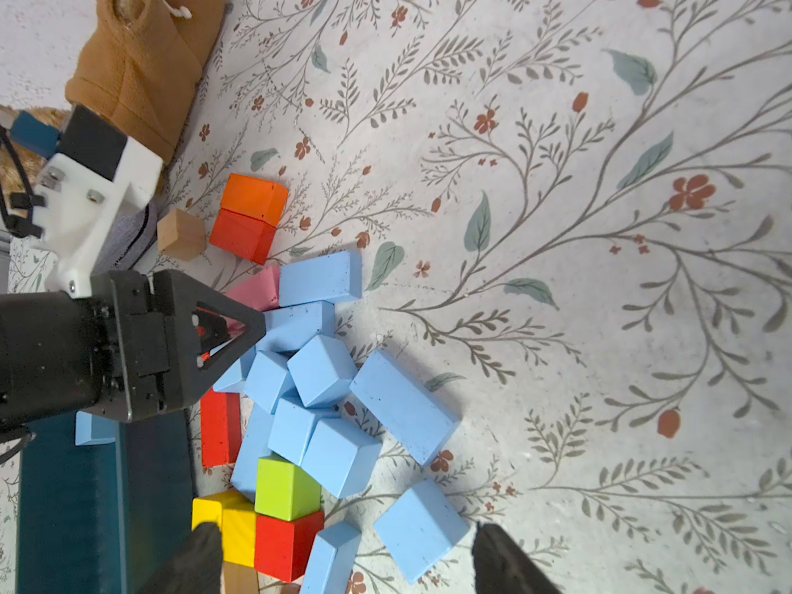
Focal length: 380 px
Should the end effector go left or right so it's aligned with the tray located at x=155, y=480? Left
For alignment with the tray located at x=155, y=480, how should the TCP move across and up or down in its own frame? 0.134 m left, 0.114 m down
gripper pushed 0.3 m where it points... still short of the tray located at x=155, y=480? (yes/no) No
